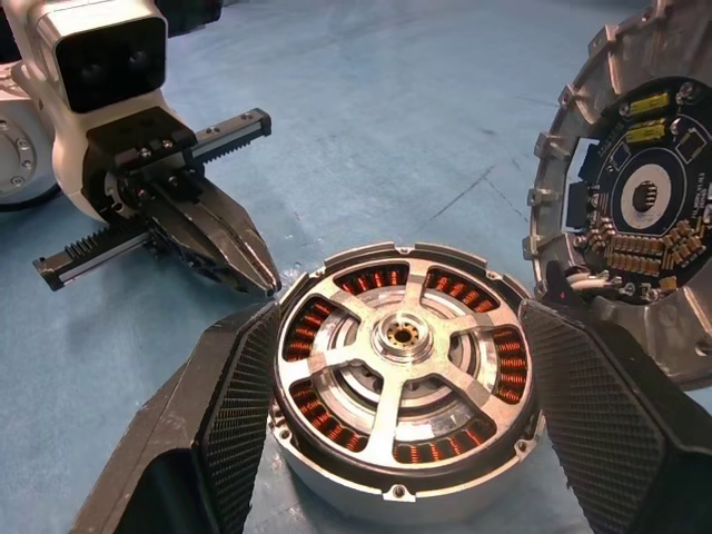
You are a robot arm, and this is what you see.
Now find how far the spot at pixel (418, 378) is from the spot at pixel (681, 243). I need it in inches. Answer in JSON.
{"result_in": 2.9}
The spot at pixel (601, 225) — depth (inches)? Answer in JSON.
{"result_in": 4.9}
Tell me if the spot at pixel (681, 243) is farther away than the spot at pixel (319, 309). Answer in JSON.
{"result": false}
